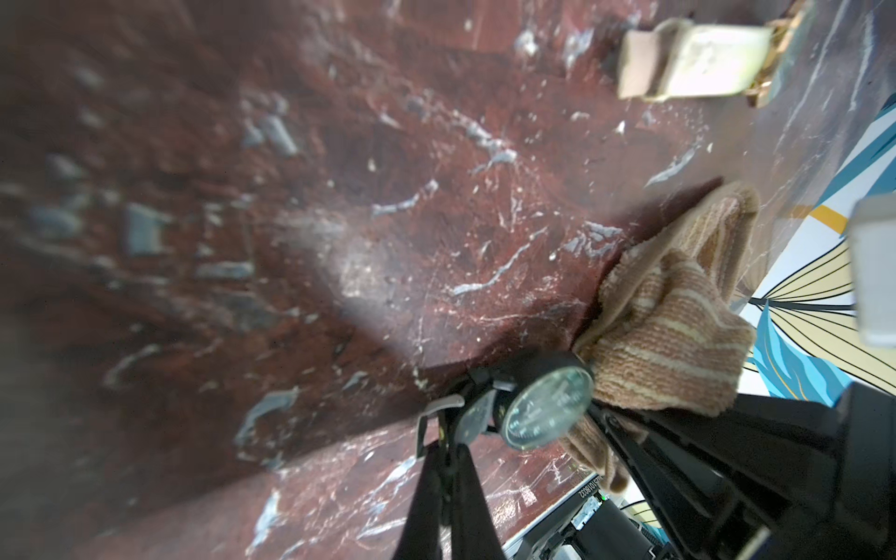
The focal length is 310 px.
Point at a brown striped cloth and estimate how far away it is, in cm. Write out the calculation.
Position in the image: (664, 345)
Opposite edges: (657, 409), (675, 221)
Size in pixels = sqrt((675 - 657)**2 + (409 - 221)**2) = 189 px
Physical size ~ 7.5 cm
Depth = focal length * physical size / size in pixels = 310 * 7.5 / 189 = 12.3 cm
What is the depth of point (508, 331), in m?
0.115
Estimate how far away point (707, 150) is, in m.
0.138
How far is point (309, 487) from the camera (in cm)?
9.3
